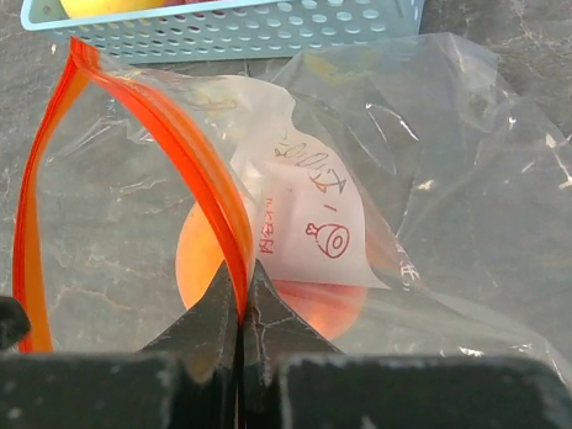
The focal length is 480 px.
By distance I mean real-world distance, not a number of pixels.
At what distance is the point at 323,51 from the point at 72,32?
19.0 cm

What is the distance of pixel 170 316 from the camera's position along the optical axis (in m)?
0.344

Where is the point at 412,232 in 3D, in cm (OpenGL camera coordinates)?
(7.3, -1.0, -28.8)

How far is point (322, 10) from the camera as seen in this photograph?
0.263 metres

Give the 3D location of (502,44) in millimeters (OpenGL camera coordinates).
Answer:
(125, 98, -287)

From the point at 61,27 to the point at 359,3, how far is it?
223 mm

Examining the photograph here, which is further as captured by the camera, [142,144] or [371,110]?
[142,144]

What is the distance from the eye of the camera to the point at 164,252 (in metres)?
0.356

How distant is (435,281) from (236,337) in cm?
20.9

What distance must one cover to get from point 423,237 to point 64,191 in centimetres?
30.5

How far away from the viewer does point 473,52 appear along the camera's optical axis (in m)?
0.293

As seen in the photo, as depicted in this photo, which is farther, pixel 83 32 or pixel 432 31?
pixel 83 32

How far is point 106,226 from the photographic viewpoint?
385mm

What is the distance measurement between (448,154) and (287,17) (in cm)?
12.2

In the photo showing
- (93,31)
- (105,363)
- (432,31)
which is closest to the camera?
(105,363)

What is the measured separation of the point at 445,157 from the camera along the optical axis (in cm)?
28.8

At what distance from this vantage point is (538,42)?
280 mm

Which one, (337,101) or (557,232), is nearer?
(557,232)

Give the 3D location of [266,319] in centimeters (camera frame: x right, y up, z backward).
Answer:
(-0.4, -2.1, -9.6)

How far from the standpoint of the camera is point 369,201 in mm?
301

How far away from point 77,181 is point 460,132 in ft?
1.015

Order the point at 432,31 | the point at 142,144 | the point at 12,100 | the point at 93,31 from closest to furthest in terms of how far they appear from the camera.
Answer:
the point at 432,31 < the point at 93,31 < the point at 142,144 < the point at 12,100

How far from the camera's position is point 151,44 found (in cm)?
35.0
